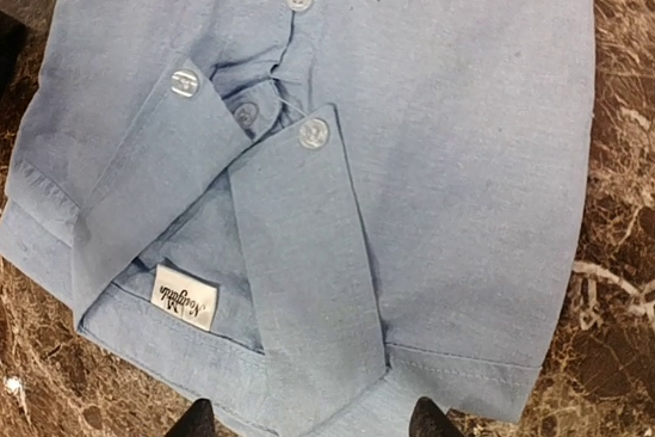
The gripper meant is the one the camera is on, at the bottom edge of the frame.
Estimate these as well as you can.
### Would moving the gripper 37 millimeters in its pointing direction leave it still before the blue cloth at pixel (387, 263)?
yes

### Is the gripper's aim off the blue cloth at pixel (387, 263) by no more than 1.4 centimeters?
no

